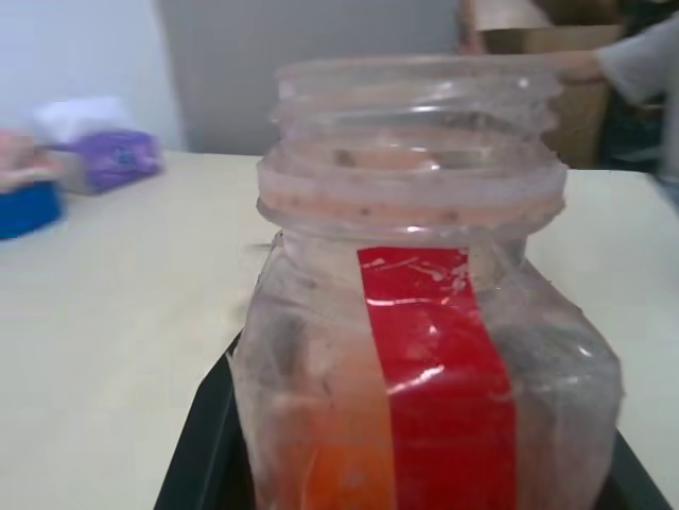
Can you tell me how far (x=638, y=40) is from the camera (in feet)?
2.775

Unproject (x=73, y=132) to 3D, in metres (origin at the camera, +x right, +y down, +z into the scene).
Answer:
(-0.372, -0.173, 0.577)

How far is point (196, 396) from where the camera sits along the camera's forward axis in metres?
0.071

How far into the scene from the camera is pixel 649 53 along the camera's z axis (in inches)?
32.37

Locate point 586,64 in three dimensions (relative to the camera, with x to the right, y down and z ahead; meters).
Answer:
(0.520, -0.407, 0.878)

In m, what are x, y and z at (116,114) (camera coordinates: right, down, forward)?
(-0.339, -0.214, 0.625)

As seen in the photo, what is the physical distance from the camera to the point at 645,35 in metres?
0.844

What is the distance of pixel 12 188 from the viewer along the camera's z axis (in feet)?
1.507

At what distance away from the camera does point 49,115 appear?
0.557 metres

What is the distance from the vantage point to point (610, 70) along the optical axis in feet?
2.816

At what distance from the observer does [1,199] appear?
45.4cm

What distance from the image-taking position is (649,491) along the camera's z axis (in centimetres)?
7.1
